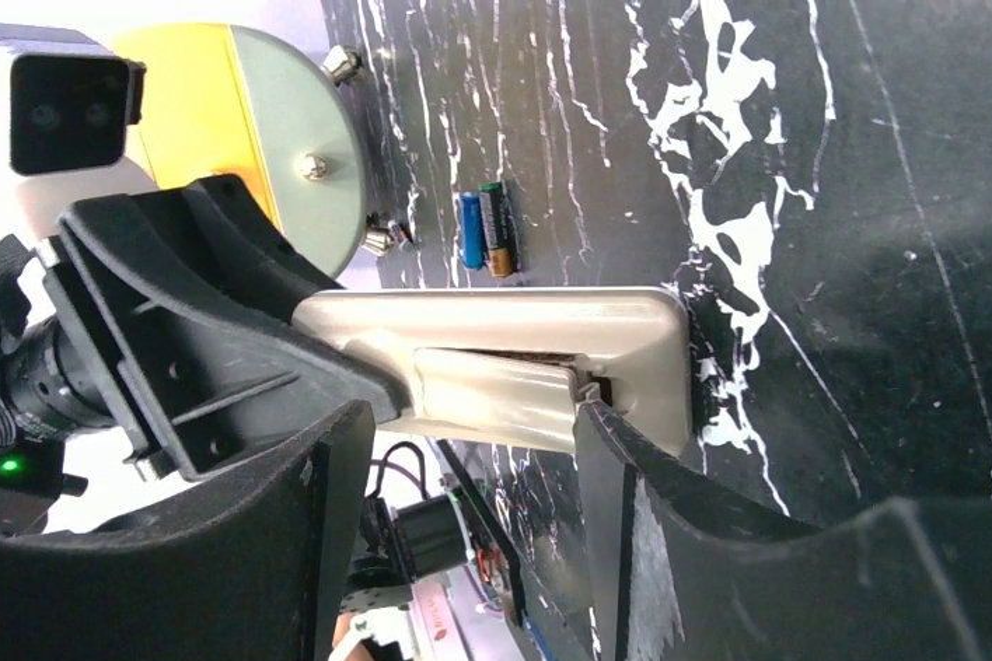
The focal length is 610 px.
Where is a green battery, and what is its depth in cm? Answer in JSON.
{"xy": [493, 199], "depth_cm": 26.9}
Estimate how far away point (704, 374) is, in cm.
16.3
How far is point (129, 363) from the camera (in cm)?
20.0
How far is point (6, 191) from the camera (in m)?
0.200
